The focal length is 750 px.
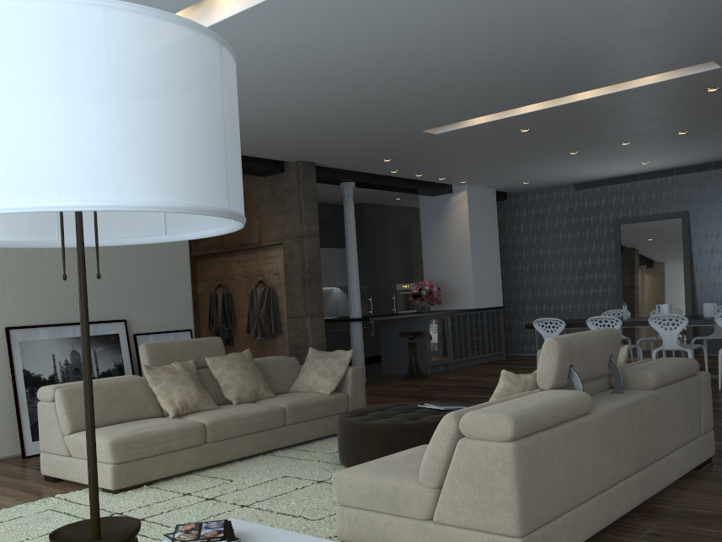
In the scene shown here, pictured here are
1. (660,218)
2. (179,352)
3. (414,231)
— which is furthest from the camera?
(414,231)

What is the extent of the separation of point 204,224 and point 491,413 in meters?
1.62

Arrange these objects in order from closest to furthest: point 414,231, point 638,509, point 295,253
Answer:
1. point 638,509
2. point 295,253
3. point 414,231

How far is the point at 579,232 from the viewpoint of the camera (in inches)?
514

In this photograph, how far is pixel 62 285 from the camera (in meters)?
6.96

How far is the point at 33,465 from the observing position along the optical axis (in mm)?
6049

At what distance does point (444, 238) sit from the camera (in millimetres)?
12707

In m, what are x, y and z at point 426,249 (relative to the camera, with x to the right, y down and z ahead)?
(1.14, -0.36, 12.95)

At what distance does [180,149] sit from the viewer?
137 centimetres

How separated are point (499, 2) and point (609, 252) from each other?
876 centimetres

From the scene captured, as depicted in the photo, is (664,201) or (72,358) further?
(664,201)

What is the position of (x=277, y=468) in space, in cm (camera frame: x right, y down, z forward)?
(-60, 141, 531)

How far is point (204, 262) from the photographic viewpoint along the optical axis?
1093 centimetres

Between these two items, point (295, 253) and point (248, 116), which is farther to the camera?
point (295, 253)

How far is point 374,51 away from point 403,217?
9319mm

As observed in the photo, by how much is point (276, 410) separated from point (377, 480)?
8.78ft

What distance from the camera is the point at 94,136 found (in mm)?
1276

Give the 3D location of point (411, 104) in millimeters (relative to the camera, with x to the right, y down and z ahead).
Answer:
(476, -1568, 7067)

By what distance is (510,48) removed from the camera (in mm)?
5638

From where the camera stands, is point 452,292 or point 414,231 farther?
point 414,231

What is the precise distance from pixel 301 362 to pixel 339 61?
4728mm

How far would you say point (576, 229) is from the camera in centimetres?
1308

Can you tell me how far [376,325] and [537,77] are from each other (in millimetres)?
8015
